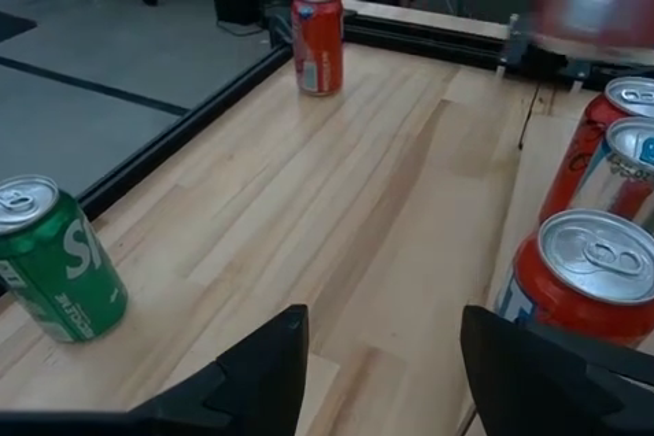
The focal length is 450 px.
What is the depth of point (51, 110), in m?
2.14
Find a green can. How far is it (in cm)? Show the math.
Location: (33, 241)
Opposite edges: (12, 291), (88, 221)
Apparent size = √((88 - 12)² + (291 - 221)²) = 103 px
Actual size ≈ 6.6 cm
Depth = focal length × actual size / apparent size = 450 × 6.6 / 103 = 28.8 cm
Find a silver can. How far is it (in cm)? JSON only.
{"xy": [651, 166], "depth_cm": 21.6}
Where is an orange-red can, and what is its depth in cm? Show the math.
Location: (313, 70)
Opposite edges: (294, 47), (342, 47)
Apparent size = 342 - 294 = 48 px
Actual size ≈ 6.1 cm
Depth = focal length × actual size / apparent size = 450 × 6.1 / 48 = 57.2 cm
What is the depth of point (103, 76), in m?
2.37
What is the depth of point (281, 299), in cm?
37.9
